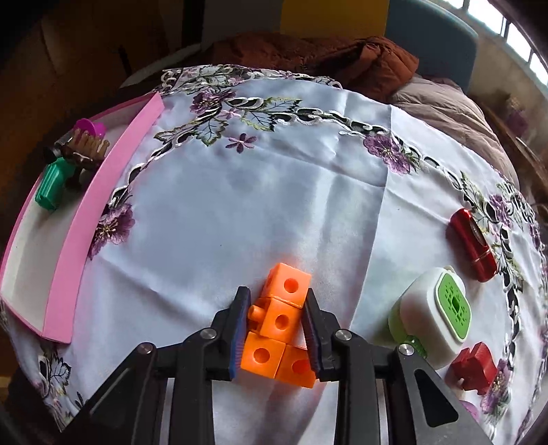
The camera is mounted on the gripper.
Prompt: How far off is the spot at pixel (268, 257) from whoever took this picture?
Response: 13.3 centimeters.

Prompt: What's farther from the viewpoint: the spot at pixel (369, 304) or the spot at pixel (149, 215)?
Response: The spot at pixel (149, 215).

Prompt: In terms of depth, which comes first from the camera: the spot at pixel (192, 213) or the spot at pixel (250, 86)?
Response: The spot at pixel (192, 213).

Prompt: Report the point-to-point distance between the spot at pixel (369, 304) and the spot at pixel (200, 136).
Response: 20.9 centimeters.

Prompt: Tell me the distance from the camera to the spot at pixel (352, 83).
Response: 40.0 centimeters.

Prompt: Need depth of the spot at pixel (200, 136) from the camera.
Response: 19.4 centimeters.

